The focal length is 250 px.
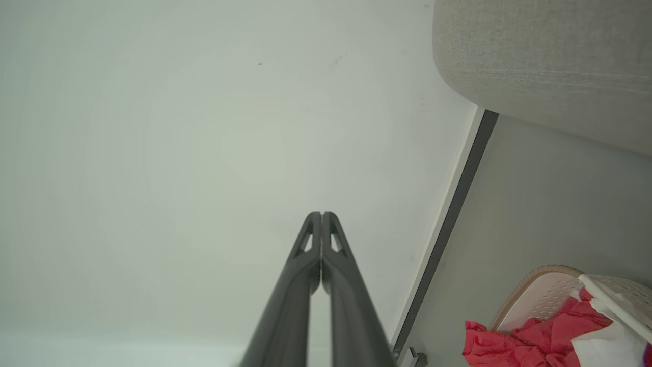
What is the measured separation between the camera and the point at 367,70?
0.57 m

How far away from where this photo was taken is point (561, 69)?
16.9 cm

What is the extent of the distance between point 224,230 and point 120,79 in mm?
437

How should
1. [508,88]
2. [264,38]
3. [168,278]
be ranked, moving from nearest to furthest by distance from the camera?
[508,88], [264,38], [168,278]

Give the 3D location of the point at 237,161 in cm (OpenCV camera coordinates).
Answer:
(-22.8, -10.5, 64.6)

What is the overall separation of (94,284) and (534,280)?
3.860 ft

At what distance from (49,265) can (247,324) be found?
0.67 meters

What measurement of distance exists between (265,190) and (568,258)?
685 millimetres

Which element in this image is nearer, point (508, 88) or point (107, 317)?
point (508, 88)

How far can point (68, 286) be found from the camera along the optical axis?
0.79 metres

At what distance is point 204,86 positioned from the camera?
0.56 meters

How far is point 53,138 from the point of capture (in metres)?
0.57

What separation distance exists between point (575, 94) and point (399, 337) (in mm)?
1088

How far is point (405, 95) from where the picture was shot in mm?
598

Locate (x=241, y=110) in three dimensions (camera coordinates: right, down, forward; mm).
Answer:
(-198, -216, 587)

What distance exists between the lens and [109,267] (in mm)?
768

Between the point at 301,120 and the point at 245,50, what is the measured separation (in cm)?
18.7

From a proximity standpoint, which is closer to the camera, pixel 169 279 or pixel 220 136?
pixel 220 136

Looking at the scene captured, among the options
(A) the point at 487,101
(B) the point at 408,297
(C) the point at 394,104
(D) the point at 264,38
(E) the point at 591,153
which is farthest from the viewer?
(B) the point at 408,297

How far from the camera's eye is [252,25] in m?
0.51

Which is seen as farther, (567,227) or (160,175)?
(160,175)

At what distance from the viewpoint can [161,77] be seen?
0.54 m

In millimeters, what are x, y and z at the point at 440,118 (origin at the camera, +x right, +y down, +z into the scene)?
(292, -214, 631)
